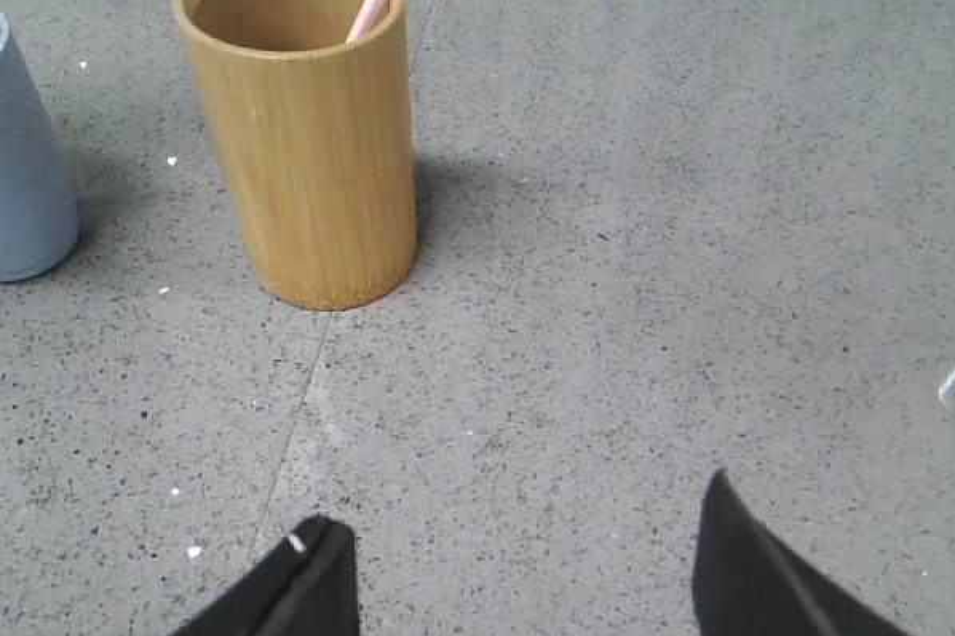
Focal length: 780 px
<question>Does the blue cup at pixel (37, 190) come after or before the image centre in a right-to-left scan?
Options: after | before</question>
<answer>after</answer>
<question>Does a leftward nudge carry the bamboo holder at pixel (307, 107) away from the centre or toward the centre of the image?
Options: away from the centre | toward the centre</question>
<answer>away from the centre</answer>
